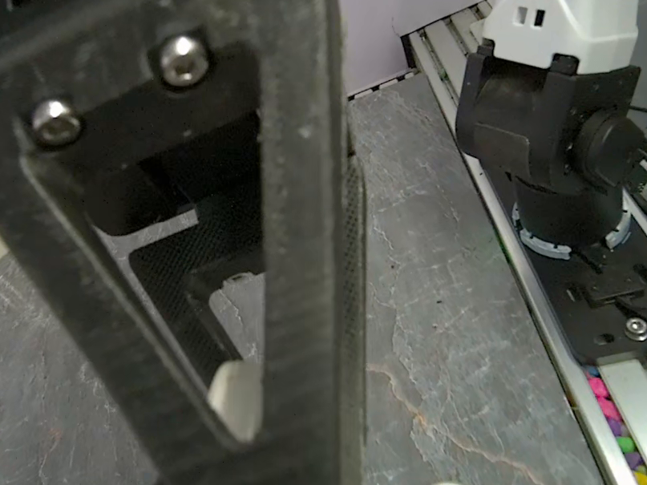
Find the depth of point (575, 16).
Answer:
28.3 cm.
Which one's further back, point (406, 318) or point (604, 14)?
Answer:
Point (406, 318).
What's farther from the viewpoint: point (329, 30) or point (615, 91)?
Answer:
Point (615, 91).
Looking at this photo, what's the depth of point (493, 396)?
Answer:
38.0 cm.
